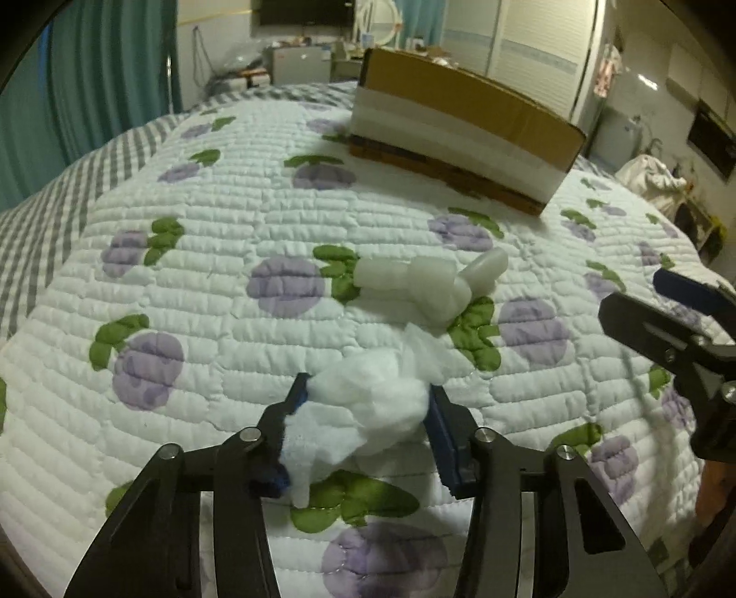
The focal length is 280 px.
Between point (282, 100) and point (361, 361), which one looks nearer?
point (361, 361)

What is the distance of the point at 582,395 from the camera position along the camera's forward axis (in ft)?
0.381

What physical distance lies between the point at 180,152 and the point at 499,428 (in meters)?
0.362

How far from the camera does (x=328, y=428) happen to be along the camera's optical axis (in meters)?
0.090

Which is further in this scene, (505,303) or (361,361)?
(505,303)

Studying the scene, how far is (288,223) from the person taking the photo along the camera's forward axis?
179mm

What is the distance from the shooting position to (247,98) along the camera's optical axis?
315mm

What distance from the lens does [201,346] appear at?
12.6 centimetres

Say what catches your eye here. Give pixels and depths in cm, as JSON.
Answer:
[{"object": "quilted bedspread", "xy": [230, 221], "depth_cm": 17.4}, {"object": "crumpled white tissue wad", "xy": [368, 405], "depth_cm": 9.4}]

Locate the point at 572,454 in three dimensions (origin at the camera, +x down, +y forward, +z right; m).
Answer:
(0.044, 0.060, 0.063)

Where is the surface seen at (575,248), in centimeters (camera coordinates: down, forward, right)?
(-5.8, 21.0, 19.9)

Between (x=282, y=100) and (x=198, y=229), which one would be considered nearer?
(x=198, y=229)

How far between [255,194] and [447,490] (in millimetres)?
222

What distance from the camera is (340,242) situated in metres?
0.174

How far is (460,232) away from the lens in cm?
19.0

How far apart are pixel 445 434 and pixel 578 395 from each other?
98mm

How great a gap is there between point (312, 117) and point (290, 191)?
0.548ft

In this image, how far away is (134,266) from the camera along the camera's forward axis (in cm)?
14.2
